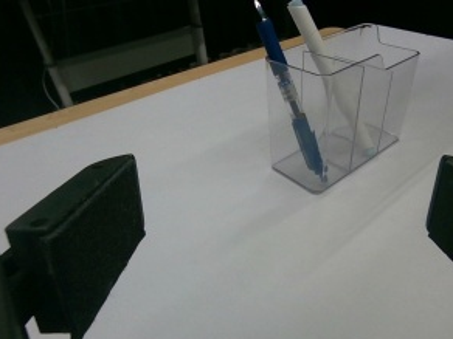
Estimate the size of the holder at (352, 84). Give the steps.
Actual span ≈ 12.7 cm
Edges: (340, 33), (348, 173)
Apparent span = √((348 - 340)² + (173 - 33)²) = 140 px
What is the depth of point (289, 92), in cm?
24.7
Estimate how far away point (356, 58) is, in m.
0.322
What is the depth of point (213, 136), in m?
0.367
